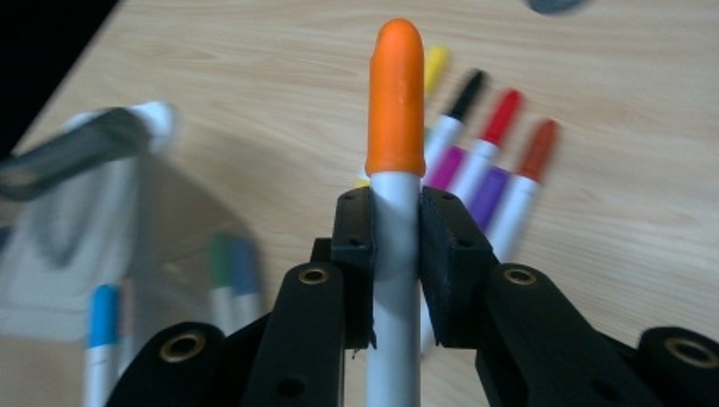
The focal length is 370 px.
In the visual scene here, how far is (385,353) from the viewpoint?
0.304 ft

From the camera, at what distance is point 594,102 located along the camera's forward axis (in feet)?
0.810

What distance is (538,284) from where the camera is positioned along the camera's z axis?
0.071m

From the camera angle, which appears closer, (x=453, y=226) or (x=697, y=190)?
(x=453, y=226)

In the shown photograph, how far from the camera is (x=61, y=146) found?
216 mm

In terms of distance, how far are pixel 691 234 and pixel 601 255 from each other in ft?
0.152

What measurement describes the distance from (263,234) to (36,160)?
149 mm

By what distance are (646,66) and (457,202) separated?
24.1 cm

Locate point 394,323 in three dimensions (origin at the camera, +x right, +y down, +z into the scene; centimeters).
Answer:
(0.9, 3.0, 9.3)

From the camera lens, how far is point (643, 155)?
0.226m

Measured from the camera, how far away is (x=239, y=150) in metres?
0.336

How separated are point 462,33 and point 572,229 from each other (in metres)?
0.182

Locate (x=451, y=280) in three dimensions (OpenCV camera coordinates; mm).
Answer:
(20, 16, 77)

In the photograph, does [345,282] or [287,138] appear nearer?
[345,282]

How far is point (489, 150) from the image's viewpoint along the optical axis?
0.244 m

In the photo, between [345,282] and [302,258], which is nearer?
[345,282]

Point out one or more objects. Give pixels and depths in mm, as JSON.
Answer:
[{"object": "orange marker", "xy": [395, 109], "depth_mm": 102}]

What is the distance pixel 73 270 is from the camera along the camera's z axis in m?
0.337
